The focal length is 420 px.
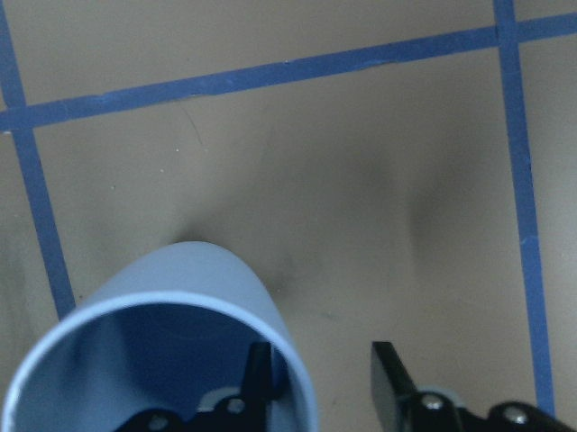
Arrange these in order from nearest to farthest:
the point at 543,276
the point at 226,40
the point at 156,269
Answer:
the point at 156,269, the point at 226,40, the point at 543,276

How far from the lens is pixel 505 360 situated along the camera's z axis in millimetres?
219

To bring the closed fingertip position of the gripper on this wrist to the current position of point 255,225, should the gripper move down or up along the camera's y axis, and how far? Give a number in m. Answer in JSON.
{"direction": "up", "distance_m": 0.053}

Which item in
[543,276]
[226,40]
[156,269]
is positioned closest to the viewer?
[156,269]

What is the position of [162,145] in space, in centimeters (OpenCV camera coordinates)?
(-6.0, -3.4, 19.9)

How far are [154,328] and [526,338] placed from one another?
189mm

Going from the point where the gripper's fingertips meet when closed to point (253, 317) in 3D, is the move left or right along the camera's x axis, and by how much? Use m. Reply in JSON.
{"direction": "left", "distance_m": 0.022}

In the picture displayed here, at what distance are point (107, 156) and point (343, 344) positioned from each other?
0.488 ft

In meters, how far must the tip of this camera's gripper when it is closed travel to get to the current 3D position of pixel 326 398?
0.070

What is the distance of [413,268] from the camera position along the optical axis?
0.692ft

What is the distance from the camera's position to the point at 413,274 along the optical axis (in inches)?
8.33

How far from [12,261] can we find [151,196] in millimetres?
76

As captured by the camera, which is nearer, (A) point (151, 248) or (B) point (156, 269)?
(B) point (156, 269)

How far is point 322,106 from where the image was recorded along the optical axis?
0.653 feet

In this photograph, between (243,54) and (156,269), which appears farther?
(243,54)

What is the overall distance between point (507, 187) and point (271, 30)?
0.137 m

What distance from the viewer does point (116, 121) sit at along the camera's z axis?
196 millimetres

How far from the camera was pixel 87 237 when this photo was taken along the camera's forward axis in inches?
7.99

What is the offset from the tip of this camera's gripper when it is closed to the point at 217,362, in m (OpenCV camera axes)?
(-0.045, 0.010, 0.034)

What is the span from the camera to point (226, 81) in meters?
0.196

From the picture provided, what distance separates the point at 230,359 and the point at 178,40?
0.150 meters

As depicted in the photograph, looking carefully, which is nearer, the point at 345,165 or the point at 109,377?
the point at 109,377

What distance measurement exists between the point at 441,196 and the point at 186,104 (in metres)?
0.131

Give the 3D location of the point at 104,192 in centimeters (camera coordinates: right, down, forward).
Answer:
(-8.9, -1.1, 20.0)

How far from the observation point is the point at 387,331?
0.215m

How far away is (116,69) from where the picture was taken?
0.193m

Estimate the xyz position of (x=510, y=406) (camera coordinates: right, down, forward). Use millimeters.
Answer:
(55, 48, 105)
